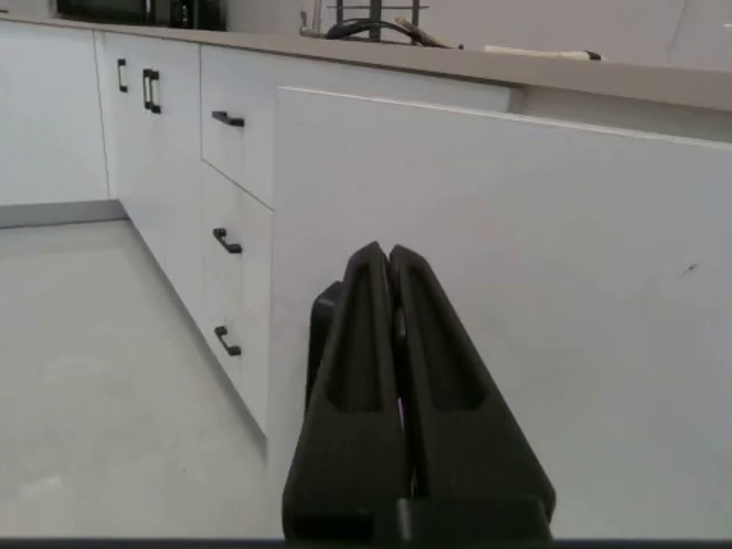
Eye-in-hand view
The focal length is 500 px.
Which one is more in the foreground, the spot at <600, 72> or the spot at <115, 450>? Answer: the spot at <600, 72>
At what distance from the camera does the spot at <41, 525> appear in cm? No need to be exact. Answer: 78 cm
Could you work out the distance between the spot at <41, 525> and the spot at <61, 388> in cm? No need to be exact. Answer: 37 cm
